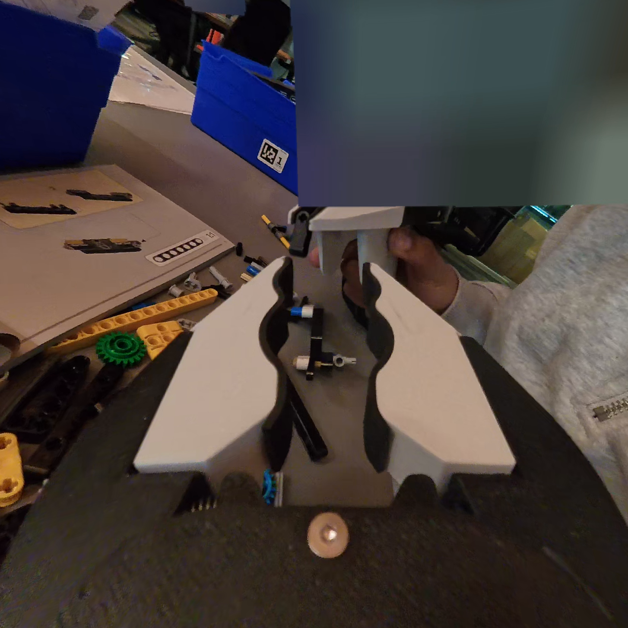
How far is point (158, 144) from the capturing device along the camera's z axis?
0.394 meters

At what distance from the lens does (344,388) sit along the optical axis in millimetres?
252

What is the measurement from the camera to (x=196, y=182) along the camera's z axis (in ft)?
1.218

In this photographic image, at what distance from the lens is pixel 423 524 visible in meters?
0.052

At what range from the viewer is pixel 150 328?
198 millimetres

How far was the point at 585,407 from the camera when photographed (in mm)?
219

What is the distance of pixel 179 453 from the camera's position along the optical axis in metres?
0.068

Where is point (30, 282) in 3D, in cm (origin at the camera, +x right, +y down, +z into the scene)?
(-14.0, -1.7, 18.2)

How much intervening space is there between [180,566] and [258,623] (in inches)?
0.50

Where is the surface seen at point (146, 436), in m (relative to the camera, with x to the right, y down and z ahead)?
(-0.032, 0.023, 0.071)

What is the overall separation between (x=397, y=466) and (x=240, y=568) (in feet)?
0.120

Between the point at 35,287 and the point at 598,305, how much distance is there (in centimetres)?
31.7

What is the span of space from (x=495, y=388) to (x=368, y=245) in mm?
143

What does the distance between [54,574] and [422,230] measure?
279mm

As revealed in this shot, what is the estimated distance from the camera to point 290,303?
11.43 inches

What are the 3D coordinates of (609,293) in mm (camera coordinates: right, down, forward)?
(182, -13, 202)

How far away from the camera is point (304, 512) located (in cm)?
5.5
